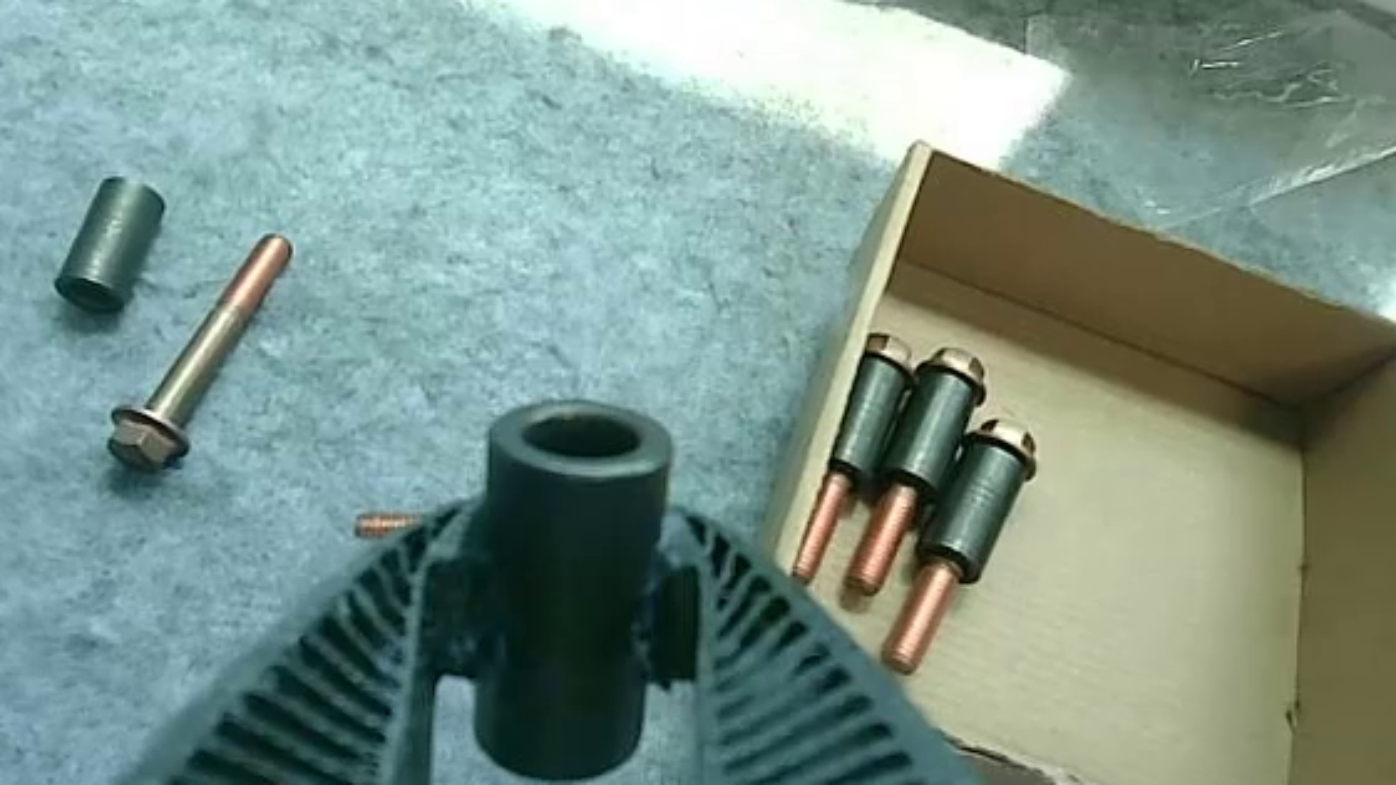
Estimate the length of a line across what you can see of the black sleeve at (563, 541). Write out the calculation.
True size ≈ 4.0 cm
Endpoints: (537, 779), (579, 401)
Size in pixels = √((579 - 537)² + (779 - 401)²) = 380 px
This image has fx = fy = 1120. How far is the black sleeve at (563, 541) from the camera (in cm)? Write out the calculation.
Distance = focal length × true size / size in pixels = 1120 × 4.0 / 380 = 11.8 cm
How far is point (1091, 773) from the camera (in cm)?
27.9
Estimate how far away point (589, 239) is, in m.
0.341
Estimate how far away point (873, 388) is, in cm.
30.7
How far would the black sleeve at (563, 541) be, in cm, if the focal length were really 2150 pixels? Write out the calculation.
Distance = focal length × true size / size in pixels = 2150 × 4.0 / 380 = 22.6 cm
